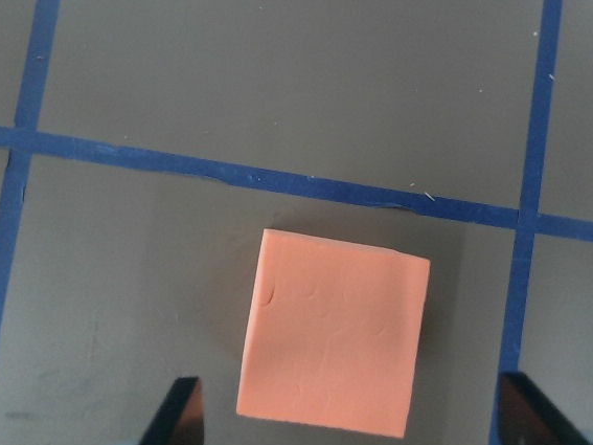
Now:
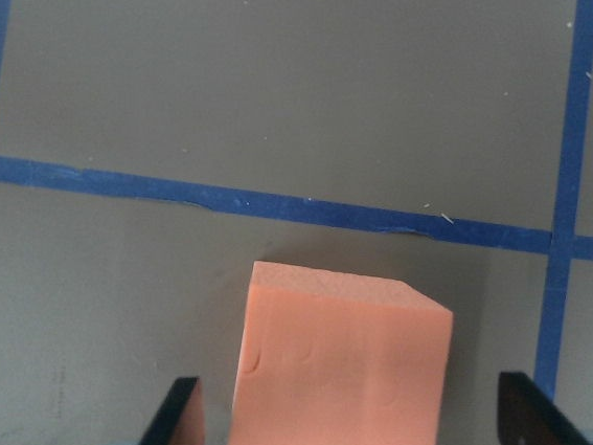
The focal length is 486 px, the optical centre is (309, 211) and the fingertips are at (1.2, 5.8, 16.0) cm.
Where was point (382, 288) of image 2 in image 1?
[374, 248]
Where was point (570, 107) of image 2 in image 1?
[535, 104]
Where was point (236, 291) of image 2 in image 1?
[248, 254]
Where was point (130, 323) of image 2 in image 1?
[155, 279]
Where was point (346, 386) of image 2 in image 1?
[343, 317]
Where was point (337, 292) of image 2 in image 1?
[336, 244]
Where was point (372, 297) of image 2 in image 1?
[366, 249]
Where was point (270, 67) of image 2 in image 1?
[280, 63]
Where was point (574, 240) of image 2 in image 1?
[538, 217]
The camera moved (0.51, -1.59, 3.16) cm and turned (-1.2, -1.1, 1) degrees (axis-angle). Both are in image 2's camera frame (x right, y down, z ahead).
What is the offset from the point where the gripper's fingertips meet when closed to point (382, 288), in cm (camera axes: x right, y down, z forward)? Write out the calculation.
Same point in image 1: (374, 248)
Lens distortion: small
Corrected for the turn = (374, 248) rotated by (1.2, 1.1, -1) degrees = (384, 237)
Parallax in y = 237 - 288 = -51 px
Pixels from centre = 237 - 211 = 26 px
Depth = (focal length · move down - pixels from centre · move ahead) / parallax = (486 · (-1.59) - 26 · 3.16) / (-51) = (-772.74 - 82.16) / (-51) = -854.9 / (-51) = 16.8 cm
Right of the camera = (x - centre x) · depth / focal length = (382 - 309) · 16.8 / 486 = 2.5 cm
Down from the camera = (y - centre y) · depth / focal length = (288 - 211) · 16.8 / 486 = 2.7 cm
From the fingertips = (right, down, depth) - fingertips = (2.5, 2.7, 16.8) - (1.2, 5.8, 16.0) = (1.3, -3.1, 0.8) cm
Between the fingers? no
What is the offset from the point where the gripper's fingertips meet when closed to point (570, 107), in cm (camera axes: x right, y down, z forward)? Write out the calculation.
Same point in image 1: (535, 104)
Lens distortion: small
Corrected for the turn = (535, 104) rotated by (1.2, 1.1, -1) degrees = (546, 88)
Parallax in x = 546 - 570 = -24 px
Pixels from centre = 546 - 309 = 237 px
Depth = (focal length · move right - pixels from centre · move ahead) / parallax = (486 · 0.51 - 237 · 3.16) / (-24) = (247.86 - 748.92) / (-24) = -501.06 / (-24) = 20.9 cm
Right of the camera = (x - centre x) · depth / focal length = (570 - 309) · 20.9 / 486 = 11.2 cm
Down from the camera = (y - centre y) · depth / focal length = (107 - 211) · 20.9 / 486 = -4.5 cm
From the fingertips = (right, down, depth) - fingertips = (11.2, -4.5, 20.9) - (1.2, 5.8, 16.0) = (10.0, -10.3, 4.9) cm
Between the fingers? no
